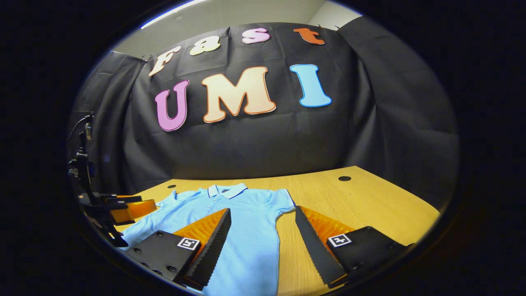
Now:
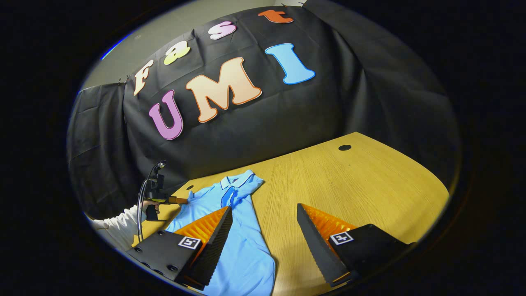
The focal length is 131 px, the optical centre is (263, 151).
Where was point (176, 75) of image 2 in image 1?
[197, 67]
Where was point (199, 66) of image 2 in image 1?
[222, 65]
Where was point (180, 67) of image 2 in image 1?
[203, 61]
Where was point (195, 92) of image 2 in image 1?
[209, 90]
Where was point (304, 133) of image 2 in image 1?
[306, 157]
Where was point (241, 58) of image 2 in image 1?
[265, 68]
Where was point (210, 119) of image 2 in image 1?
[215, 121]
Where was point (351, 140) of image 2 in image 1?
[351, 172]
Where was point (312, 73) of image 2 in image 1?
[329, 100]
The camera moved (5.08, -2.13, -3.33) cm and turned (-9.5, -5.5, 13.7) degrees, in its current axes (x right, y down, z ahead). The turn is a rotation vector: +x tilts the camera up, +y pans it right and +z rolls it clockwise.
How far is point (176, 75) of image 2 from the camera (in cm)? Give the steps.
Same point in image 1: (197, 67)
Lens distortion: too large to triangulate
Estimated depth ≈ 53.3 cm
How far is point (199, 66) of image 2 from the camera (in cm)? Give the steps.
Same point in image 1: (222, 65)
Lens distortion: too large to triangulate
Estimated depth ≈ 52.5 cm
